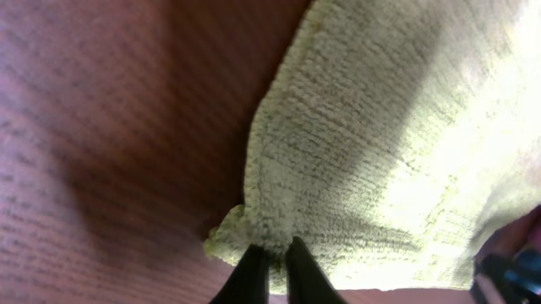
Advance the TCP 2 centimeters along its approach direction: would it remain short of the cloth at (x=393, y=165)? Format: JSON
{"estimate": true}

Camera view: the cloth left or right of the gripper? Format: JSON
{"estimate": "right"}

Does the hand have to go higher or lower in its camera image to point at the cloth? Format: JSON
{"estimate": "up"}

